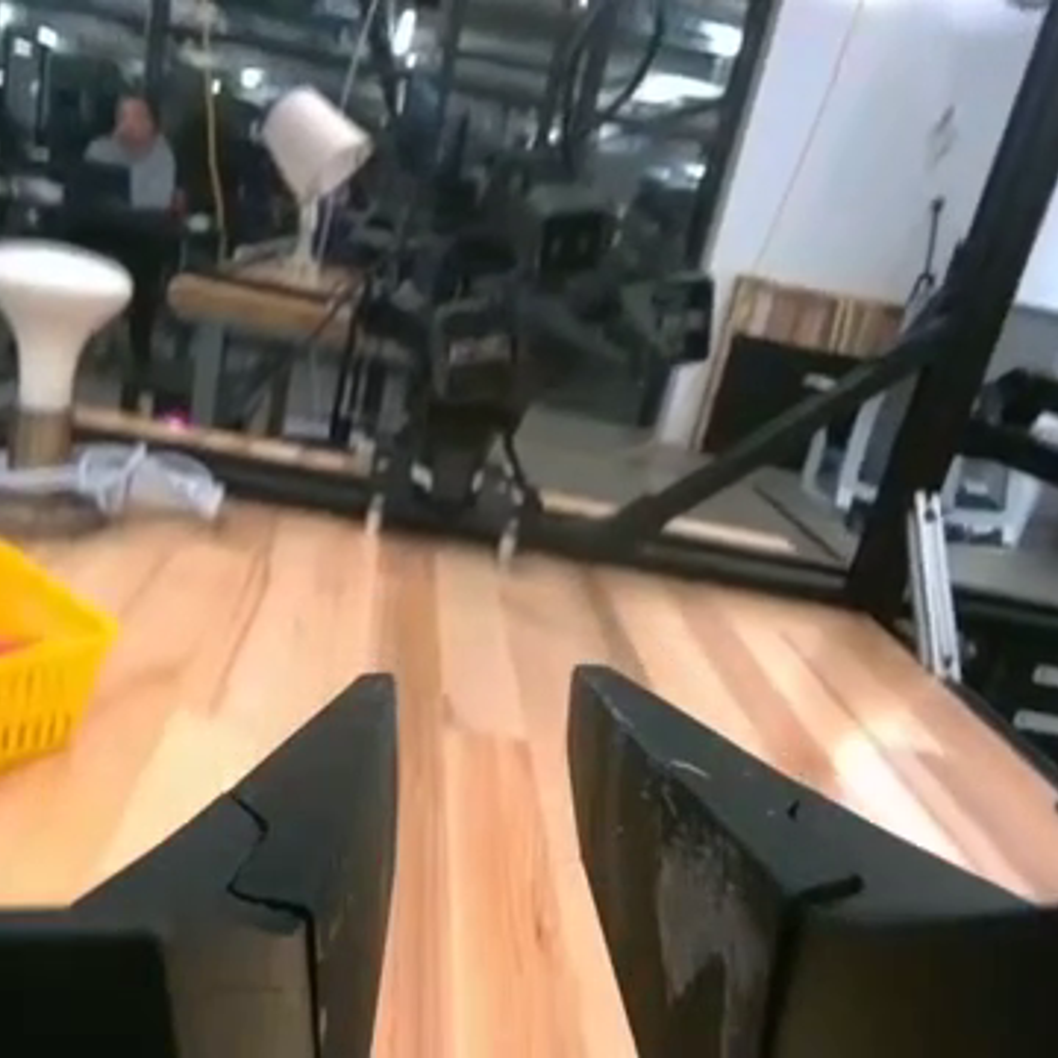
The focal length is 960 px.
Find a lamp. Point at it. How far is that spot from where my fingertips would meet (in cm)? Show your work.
Where the fingertips would meet: at (494, 704), depth ≈ 11.0 cm
Lamp: at (57, 289), depth ≈ 57.8 cm
Ahead = object depth - fingertip depth = 57.8 - 11.0 = 46.8 cm
Right of the fingertips ≈ -22.2 cm
Down from the fingertips ≈ -17.0 cm
Total distance = sqrt(ahead^2 + right^2 + down^2) = sqrt(46.8^2 + (-22.2)^2 + (-17.0)^2) = 54.5 cm
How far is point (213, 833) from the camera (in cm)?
6.6
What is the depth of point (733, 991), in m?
0.07
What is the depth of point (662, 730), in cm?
8.6
